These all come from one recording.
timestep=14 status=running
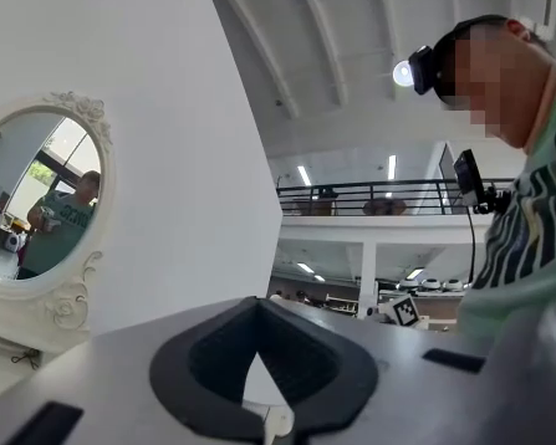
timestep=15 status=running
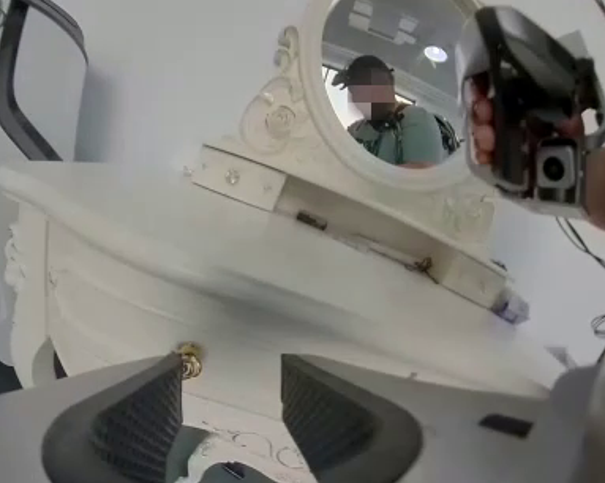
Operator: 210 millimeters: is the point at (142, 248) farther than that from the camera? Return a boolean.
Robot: false
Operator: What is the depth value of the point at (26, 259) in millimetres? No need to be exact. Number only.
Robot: 157
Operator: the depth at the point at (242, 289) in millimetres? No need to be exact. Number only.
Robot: 162
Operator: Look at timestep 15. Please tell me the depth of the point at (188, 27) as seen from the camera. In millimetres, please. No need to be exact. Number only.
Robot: 447
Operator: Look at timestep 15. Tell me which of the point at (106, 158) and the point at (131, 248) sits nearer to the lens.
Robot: point at (131, 248)
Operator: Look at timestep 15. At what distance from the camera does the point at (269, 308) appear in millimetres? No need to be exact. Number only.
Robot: 168
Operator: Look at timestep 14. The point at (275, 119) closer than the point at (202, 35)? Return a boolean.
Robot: false
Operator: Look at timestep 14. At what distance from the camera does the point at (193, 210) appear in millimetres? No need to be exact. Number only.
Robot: 893
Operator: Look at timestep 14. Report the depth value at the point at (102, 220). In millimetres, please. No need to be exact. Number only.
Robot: 493
